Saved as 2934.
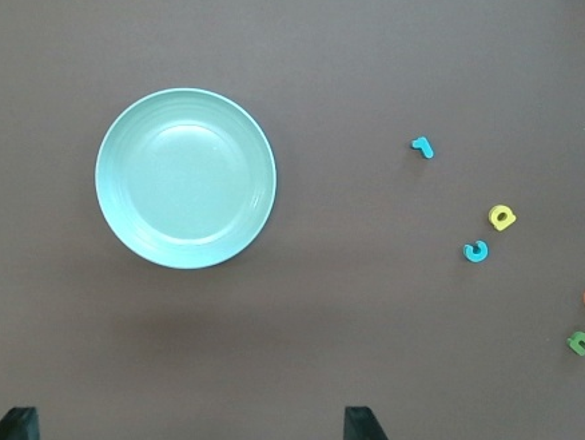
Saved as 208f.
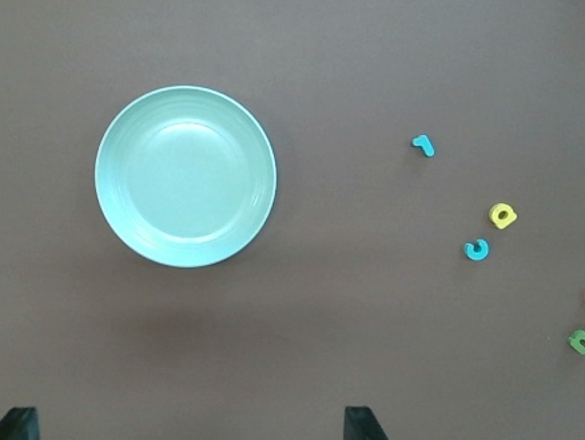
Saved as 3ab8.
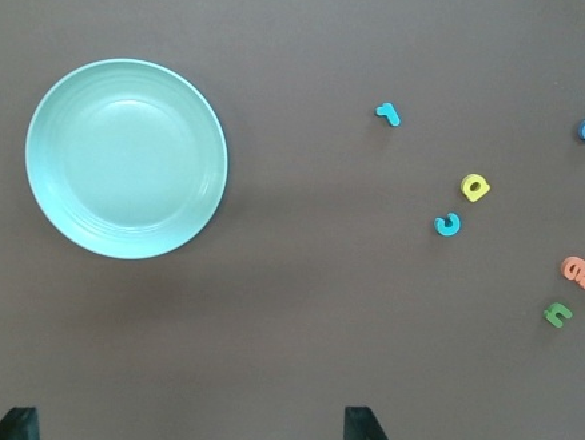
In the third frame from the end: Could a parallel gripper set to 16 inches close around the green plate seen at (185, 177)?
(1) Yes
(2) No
(1)

